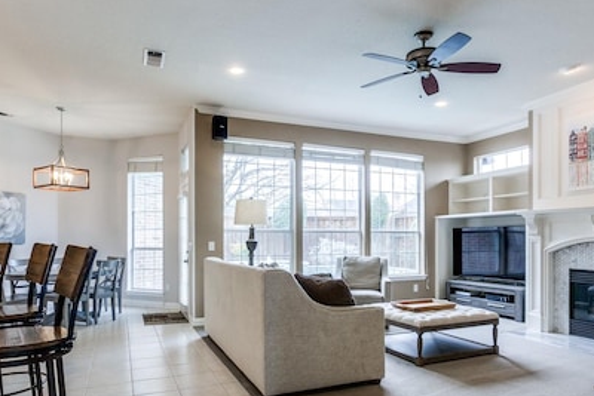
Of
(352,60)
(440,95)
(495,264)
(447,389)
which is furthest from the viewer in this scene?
(495,264)

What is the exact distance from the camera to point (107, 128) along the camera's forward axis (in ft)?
22.3

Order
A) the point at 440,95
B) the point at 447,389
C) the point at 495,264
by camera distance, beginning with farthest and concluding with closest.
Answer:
the point at 495,264, the point at 440,95, the point at 447,389

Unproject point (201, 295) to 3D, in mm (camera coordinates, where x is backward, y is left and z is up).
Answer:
(-5566, 1269, -1316)

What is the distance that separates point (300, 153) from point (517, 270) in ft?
11.9

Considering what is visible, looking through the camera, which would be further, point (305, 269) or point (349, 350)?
point (305, 269)

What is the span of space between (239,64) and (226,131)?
1529 millimetres

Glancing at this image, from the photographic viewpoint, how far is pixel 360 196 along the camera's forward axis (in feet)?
21.8

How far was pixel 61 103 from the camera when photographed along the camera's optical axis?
5.52m

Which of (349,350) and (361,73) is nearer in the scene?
(349,350)

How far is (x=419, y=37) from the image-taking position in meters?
3.65

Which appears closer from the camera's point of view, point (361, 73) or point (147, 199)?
point (361, 73)

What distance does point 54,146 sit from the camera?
7.22m

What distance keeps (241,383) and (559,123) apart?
4.74m

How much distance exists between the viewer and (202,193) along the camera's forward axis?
5.64m

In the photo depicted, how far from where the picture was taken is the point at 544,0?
3.17 meters

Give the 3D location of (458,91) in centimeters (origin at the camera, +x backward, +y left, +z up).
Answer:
(-509, -191, 124)

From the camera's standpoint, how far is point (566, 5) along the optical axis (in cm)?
323

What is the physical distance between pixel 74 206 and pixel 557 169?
7304 mm

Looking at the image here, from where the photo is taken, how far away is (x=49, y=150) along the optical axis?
7.17m

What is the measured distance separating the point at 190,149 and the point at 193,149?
0.14 metres

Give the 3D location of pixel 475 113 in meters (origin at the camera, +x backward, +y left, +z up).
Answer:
(-6.01, -2.51, 1.17)

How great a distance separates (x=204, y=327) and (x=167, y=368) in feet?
5.09
